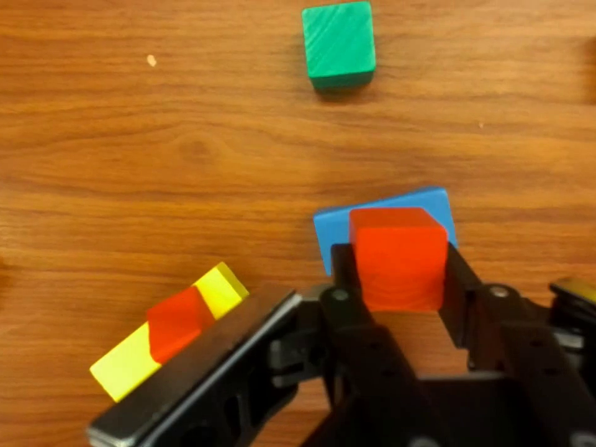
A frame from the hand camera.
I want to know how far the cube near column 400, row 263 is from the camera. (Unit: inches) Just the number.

5.8

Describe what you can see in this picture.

A black gripper is seen from above over a brown wooden surface, with a red block between its fingers and a blue block beneath it. To the left is a yellow block with a smaller red piece on it, partly hidden by the gripper. A green cube sits by itself near the top.

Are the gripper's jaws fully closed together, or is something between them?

The jaws are not fully closed together, as there is a red block between them.

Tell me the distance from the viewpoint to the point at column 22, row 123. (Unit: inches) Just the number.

9.5

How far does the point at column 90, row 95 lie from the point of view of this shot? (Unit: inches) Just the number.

9.2

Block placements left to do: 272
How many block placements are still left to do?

There are 272 block placements left to do.

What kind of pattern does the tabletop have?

The tabletop has a brown wood-grain pattern with streaks running across it.

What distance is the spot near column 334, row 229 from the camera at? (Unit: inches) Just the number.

7.7

